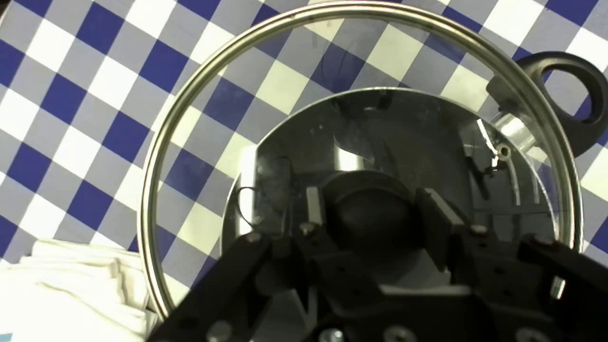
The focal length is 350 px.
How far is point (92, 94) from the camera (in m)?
0.378
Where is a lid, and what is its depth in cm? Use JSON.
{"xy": [376, 118], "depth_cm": 20.4}
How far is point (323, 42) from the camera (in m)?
0.357
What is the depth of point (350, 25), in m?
0.353
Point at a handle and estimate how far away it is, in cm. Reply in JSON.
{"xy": [583, 131], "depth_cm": 24.5}
